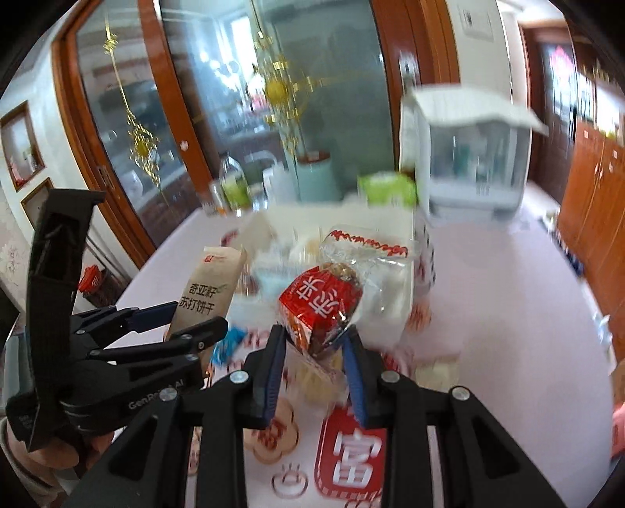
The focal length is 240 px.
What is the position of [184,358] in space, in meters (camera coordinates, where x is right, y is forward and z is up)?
(-0.068, 0.106, -0.047)

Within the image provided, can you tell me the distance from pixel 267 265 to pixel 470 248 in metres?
0.41

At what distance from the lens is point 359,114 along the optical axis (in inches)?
21.16

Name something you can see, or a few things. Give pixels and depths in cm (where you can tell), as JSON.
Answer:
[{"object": "clear wrapper", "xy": [322, 301]}, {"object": "box", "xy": [394, 220], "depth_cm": 42.5}, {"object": "blue packet", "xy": [227, 344]}]

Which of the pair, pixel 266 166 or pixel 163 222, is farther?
pixel 163 222

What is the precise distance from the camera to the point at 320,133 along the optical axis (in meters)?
0.60

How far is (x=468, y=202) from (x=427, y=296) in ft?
0.77

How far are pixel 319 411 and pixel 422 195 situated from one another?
0.47 metres

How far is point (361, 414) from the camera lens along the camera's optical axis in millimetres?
65

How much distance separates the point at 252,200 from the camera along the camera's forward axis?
69.0 cm

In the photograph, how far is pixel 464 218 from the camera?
45.7cm

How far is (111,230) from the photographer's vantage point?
40.67 inches

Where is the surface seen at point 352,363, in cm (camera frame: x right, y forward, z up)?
(1.6, 9.1, -3.8)

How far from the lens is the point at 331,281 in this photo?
0.13 m

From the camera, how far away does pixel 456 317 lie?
31.9 centimetres

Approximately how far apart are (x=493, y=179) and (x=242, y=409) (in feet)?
1.79

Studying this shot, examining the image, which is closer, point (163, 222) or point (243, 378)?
point (243, 378)

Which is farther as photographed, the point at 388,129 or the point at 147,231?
the point at 147,231
